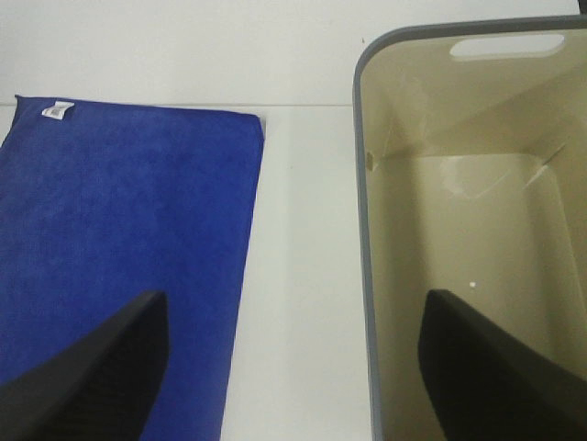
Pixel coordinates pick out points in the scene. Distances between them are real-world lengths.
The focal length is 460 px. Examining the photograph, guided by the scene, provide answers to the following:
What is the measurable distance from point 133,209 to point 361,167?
327mm

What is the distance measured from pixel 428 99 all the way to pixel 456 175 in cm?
13.1

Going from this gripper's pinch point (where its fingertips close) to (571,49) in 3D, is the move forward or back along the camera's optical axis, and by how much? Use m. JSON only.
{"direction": "forward", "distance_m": 0.253}

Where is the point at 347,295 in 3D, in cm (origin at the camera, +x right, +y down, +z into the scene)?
(5.9, 9.9, 50.1)

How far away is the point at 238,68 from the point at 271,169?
5.92 inches

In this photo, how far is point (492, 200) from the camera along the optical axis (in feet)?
1.71

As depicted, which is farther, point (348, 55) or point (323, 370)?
point (348, 55)

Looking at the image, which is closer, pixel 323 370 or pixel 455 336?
pixel 455 336

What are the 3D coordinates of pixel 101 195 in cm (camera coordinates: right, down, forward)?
(-23.4, -1.2, 56.3)

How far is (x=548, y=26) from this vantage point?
0.35m

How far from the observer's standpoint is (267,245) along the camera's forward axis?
52.6 cm

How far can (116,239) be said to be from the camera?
0.54 meters

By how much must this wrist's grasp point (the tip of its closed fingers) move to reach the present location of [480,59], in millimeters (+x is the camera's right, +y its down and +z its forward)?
(156, -153, 266)

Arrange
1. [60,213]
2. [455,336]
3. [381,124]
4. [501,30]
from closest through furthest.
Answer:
[455,336] < [501,30] < [381,124] < [60,213]

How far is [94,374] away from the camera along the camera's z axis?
0.08 m

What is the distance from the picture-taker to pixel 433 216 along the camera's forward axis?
520 mm

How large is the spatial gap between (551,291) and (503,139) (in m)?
0.17

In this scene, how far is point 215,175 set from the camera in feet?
1.83

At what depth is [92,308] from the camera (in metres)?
0.52

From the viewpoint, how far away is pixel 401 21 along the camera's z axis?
60.3 centimetres

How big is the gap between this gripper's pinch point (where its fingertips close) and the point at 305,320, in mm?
388

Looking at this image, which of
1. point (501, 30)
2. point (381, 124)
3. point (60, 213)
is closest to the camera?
point (501, 30)

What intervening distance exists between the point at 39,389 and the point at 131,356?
0.02 meters

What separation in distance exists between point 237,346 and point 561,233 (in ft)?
1.22

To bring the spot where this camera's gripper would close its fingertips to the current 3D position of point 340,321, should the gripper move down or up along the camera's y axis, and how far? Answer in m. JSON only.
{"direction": "down", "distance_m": 0.093}

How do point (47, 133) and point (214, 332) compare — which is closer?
point (214, 332)

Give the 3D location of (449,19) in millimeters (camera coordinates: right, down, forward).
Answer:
(201, -238, 596)
